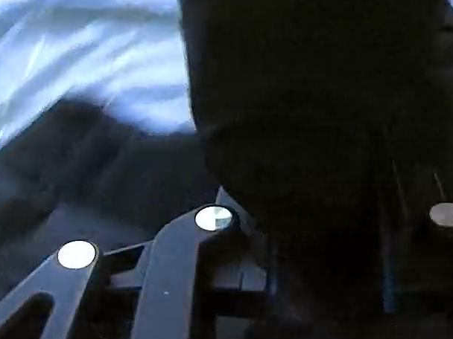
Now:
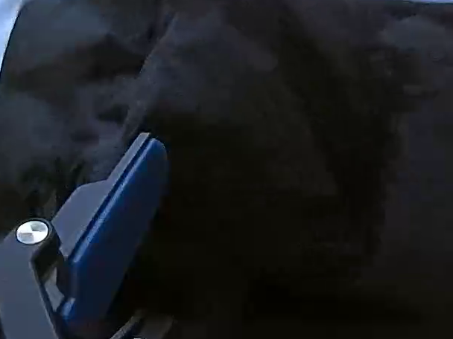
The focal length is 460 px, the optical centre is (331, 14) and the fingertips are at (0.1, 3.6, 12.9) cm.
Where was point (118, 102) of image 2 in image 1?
[28, 252]
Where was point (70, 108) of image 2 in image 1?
out of view
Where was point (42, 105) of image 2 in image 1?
out of view
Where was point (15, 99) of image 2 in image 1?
out of view
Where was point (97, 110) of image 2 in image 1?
[13, 260]
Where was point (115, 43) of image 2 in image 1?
[22, 203]
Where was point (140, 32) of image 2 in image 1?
[53, 184]
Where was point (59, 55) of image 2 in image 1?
out of view
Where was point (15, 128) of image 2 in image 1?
out of view
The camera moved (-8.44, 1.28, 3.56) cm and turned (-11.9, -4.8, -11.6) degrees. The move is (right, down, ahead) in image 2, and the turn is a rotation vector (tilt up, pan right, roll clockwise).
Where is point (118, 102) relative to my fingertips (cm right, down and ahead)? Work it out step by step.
Same point in image 1: (28, 252)
Lens distortion: too large to triangulate
Estimated depth ≈ 24.9 cm
Right of the camera ≈ -12.7 cm
Down from the camera ≈ 5.3 cm
Offset = (right, down, depth) - fingertips = (-12.7, 5.3, 24.9) - (0.1, 3.6, 12.9) = (-12.8, 1.7, 12.0) cm
Between the fingers? no
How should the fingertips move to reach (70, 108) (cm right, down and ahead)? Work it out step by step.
Same point in image 1: out of view, so can't triangulate
Estimated depth ≈ 24.9 cm
Right of the camera ≈ -16.3 cm
Down from the camera ≈ 5.9 cm
Offset = (right, down, depth) - fingertips = (-16.3, 5.9, 24.9) - (0.1, 3.6, 12.9) = (-16.4, 2.3, 12.0) cm
Between the fingers? no
